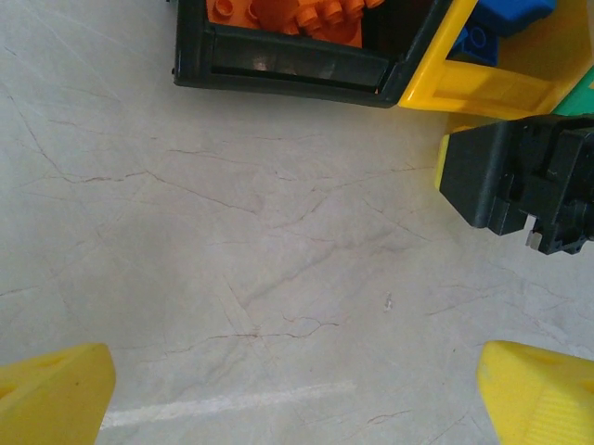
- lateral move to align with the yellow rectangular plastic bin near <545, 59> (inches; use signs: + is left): -6
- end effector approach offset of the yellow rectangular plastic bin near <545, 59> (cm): 19
